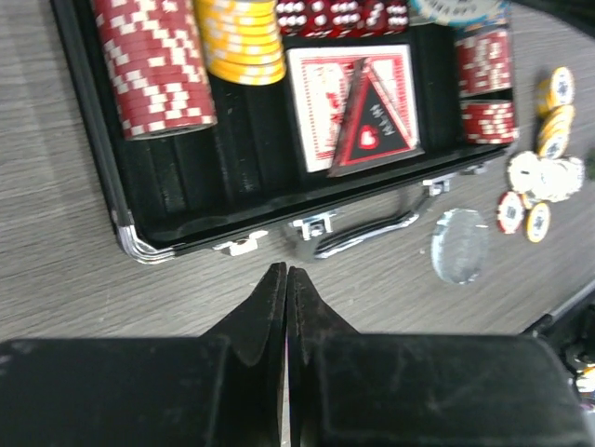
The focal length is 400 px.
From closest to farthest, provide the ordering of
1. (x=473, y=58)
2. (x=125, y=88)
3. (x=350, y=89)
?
1. (x=125, y=88)
2. (x=350, y=89)
3. (x=473, y=58)

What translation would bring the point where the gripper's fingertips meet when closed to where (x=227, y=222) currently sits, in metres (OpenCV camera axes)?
(-0.026, -0.019, 0.030)

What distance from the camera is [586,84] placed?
1.471 ft

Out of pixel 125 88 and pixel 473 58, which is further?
pixel 473 58

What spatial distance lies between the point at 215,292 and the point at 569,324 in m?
0.42

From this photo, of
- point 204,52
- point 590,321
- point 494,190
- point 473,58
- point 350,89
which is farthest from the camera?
point 590,321

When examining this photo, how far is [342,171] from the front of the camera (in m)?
0.22

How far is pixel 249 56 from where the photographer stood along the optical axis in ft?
0.59

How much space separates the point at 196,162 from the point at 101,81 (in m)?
0.06

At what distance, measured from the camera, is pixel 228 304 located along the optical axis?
0.23 metres

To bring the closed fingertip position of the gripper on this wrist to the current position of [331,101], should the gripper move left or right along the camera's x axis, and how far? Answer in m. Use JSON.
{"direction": "right", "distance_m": 0.024}

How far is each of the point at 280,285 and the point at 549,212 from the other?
41.1cm

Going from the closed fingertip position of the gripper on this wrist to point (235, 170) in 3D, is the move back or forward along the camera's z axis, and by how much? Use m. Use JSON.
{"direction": "forward", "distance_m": 0.064}

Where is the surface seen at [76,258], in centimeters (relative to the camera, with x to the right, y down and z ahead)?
(-10.3, 1.6, 18.4)

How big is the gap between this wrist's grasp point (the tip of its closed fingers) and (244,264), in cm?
8.7

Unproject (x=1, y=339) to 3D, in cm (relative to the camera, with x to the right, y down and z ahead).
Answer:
(-12.8, 5.0, 17.0)

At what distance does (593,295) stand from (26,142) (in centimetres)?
58.1

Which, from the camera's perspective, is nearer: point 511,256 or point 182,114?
point 182,114

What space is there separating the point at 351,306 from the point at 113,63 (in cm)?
20.5

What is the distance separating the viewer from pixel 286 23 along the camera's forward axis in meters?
0.21

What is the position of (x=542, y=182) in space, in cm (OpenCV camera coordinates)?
(23.7, -3.9, 39.0)

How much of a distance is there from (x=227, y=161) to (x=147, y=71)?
64mm

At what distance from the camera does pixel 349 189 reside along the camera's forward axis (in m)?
0.23

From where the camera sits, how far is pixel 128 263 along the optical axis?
19.7cm

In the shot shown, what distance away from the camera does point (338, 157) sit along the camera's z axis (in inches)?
8.82

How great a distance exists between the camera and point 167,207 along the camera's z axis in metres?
0.20
